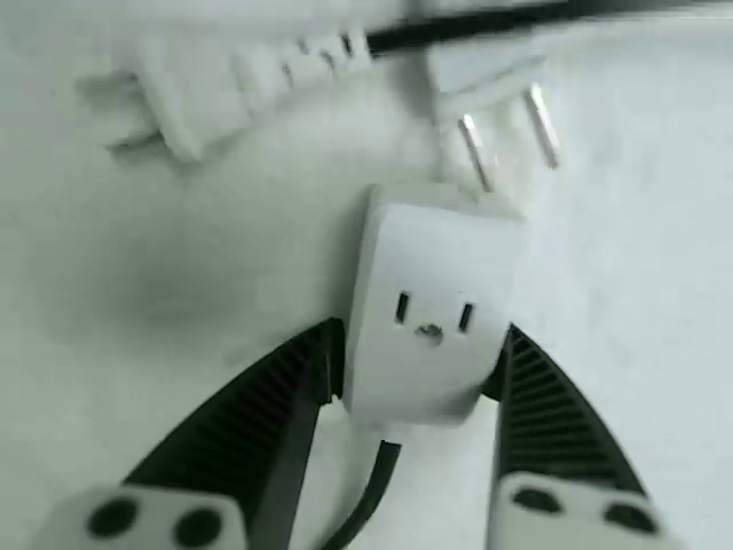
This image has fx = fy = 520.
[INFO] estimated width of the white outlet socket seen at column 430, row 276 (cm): 3.2
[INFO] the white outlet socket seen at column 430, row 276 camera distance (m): 0.103
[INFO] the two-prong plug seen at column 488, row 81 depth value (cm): 9.6
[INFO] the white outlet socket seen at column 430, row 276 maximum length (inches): 2.1
